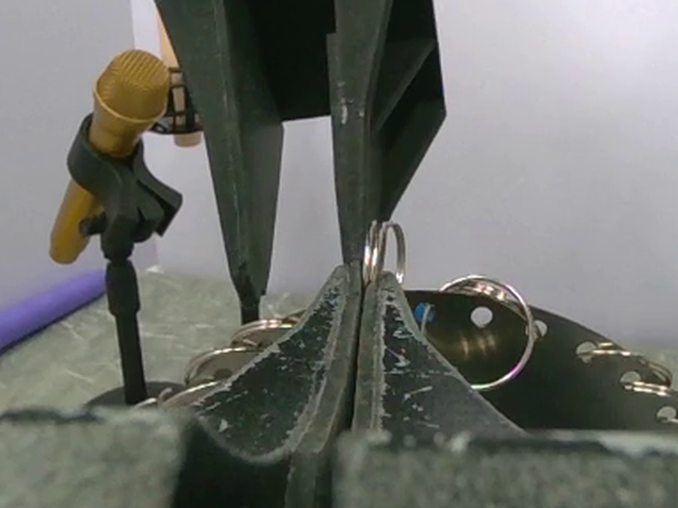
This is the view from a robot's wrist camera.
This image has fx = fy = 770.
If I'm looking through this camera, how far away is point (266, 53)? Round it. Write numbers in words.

twenty-one centimetres

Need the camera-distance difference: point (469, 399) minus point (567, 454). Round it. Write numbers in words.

five centimetres

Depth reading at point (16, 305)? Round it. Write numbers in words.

eighty-three centimetres

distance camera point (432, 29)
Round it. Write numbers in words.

twenty-one centimetres

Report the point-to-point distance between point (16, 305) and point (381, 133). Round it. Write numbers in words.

seventy-three centimetres

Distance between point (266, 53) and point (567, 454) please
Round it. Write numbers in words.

nineteen centimetres

